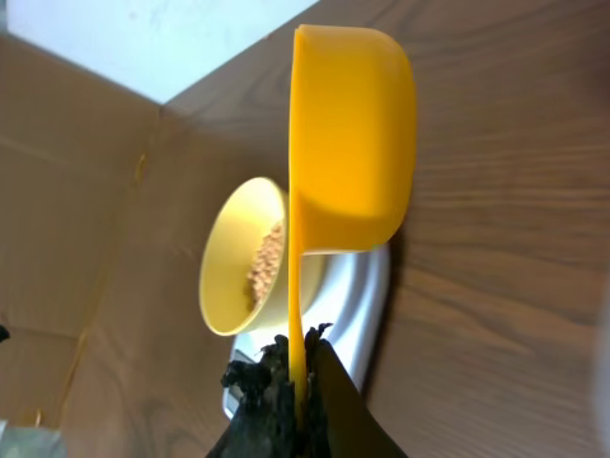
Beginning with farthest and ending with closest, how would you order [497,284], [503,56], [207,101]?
[207,101], [503,56], [497,284]

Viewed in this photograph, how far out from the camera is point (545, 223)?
0.225 metres

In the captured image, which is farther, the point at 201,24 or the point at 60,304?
the point at 60,304

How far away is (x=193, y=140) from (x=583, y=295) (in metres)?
0.665

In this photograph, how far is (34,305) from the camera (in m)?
0.885

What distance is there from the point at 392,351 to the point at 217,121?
51.0 cm

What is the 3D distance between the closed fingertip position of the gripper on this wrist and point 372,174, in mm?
52

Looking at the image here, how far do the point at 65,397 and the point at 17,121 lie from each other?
2.070ft

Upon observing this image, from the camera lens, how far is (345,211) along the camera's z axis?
0.330ft

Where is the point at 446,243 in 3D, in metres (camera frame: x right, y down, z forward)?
(0.090, 0.009, 0.268)

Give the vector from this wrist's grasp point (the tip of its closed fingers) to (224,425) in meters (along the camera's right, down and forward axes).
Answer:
(-0.075, 0.158, 0.306)

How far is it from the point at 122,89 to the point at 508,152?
0.951 m

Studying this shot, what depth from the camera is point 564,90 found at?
0.237 metres

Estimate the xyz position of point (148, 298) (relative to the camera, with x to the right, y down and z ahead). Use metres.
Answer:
(-0.266, 0.117, 0.686)

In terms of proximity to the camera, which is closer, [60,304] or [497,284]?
[497,284]

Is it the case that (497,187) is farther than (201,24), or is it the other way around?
(201,24)

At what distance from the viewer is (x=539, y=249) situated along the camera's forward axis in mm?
223

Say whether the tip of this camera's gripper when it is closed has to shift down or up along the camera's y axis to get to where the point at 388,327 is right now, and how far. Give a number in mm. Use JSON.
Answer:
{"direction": "down", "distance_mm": 33}

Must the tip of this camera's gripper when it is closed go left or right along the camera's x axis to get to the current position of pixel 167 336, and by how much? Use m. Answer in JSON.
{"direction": "left", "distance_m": 0.191}

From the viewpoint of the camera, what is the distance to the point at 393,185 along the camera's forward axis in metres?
0.104

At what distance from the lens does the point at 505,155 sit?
25.4 cm

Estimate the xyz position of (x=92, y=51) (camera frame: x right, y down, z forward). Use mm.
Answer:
(-441, -368, 828)

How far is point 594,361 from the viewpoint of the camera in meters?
0.191

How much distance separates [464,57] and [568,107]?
0.095m

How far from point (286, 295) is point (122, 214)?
83.4cm

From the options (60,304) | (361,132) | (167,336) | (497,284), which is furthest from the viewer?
(60,304)

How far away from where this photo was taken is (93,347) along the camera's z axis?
0.875 metres
